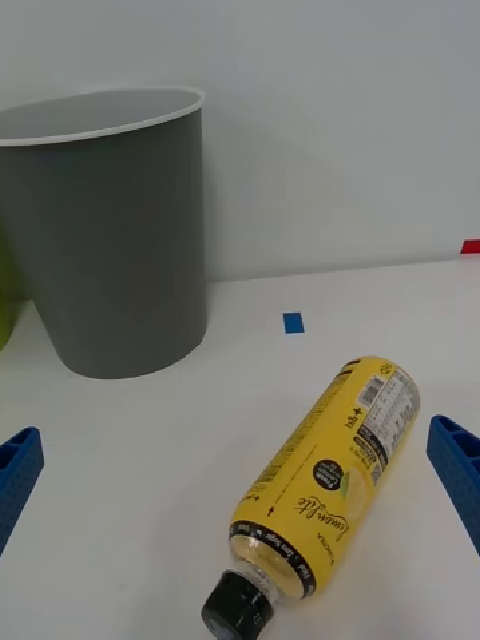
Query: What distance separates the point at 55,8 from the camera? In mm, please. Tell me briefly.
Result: In this image, the depth of the point at 55,8 is roughly 470 mm.
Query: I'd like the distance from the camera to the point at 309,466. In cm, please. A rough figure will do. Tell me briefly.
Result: The camera sees the point at 309,466 at a depth of 31 cm.
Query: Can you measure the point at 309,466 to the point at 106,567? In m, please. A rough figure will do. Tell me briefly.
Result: distance from the point at 309,466 to the point at 106,567 is roughly 0.14 m
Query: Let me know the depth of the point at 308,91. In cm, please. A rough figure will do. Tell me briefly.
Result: Measured from the camera, the point at 308,91 is 52 cm away.
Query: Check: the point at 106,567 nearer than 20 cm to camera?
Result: No.
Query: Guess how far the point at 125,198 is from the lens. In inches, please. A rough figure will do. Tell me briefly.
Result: The point at 125,198 is at a depth of 15 in.
